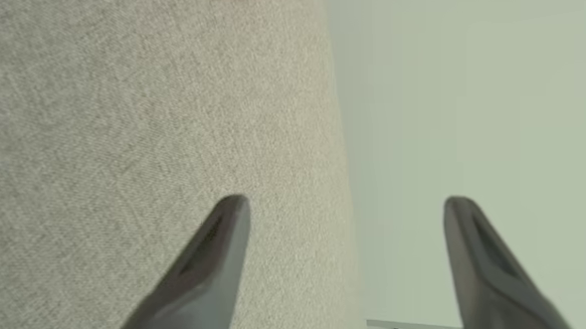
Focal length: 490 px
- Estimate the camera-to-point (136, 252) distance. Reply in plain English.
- The distance between the lens and point (136, 252) is 17.0 cm.
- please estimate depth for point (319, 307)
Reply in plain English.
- Point (319, 307) appears at a camera distance of 35.8 cm.
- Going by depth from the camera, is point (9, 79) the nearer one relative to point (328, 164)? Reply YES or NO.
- YES
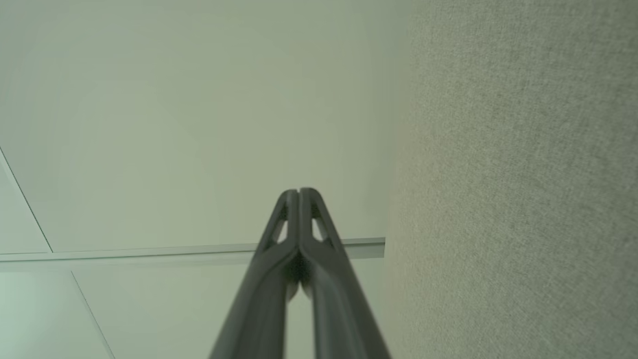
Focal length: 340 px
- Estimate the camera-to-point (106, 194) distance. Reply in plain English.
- The distance between the lens and point (106, 194) is 74.9 cm.
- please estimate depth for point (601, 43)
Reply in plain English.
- Point (601, 43) appears at a camera distance of 13.9 cm.
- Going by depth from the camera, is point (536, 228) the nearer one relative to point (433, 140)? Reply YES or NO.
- YES
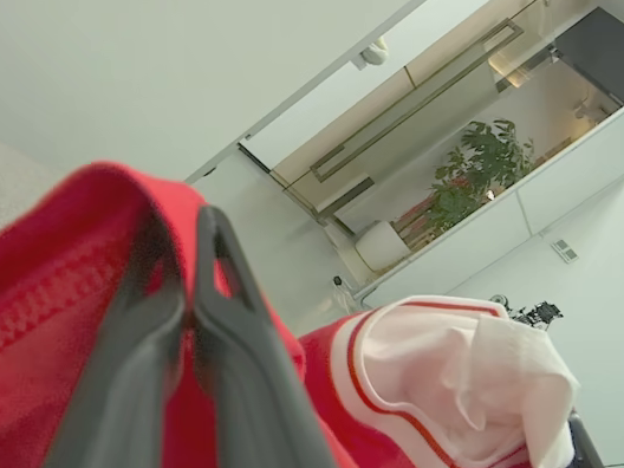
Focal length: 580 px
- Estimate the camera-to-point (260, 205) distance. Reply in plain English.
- The distance between the lens and point (260, 205) is 397.8 cm.
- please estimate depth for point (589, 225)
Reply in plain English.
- Point (589, 225) appears at a camera distance of 354.3 cm.
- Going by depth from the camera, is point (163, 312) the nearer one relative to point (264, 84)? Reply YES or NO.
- YES
